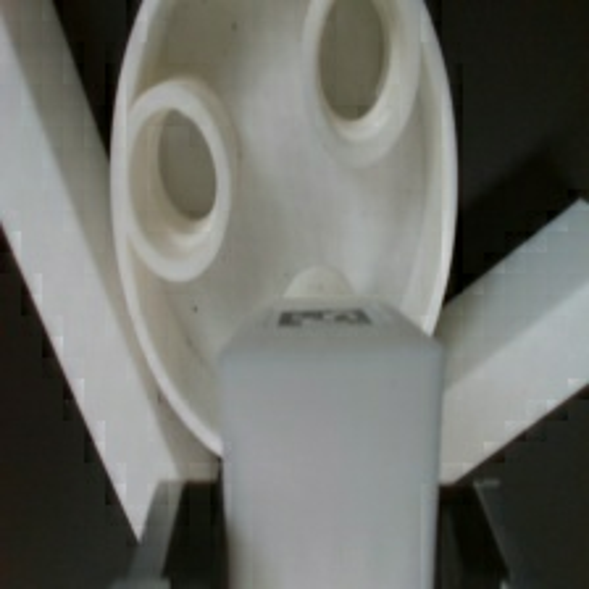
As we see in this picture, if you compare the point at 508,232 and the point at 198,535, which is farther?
the point at 508,232

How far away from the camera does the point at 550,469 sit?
0.179 meters

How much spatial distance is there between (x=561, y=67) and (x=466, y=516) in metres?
0.112

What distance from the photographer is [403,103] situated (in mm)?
122

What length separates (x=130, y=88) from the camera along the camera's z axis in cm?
11.6

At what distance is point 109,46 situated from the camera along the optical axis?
14.0 cm

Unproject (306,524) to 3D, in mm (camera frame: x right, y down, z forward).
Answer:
(1, 23, 73)

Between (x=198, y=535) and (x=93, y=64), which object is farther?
(x=93, y=64)

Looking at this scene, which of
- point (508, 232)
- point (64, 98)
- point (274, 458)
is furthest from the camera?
point (508, 232)

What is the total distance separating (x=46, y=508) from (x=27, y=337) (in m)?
0.044

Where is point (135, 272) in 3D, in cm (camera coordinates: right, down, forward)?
(-5.0, -0.3, 12.7)

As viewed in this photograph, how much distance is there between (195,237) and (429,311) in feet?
0.248

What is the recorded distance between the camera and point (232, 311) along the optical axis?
152 mm

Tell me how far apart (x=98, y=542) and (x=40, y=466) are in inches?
1.16

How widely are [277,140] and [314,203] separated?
18 millimetres

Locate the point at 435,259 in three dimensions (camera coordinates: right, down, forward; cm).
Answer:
(4.3, -0.5, 13.1)

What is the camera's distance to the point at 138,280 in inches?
5.04

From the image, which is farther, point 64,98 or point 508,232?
point 508,232

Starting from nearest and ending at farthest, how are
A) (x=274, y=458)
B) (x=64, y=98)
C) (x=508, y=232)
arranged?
(x=274, y=458)
(x=64, y=98)
(x=508, y=232)

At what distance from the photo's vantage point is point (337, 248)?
0.149m

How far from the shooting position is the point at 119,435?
13.6 centimetres

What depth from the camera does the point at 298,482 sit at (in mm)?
73
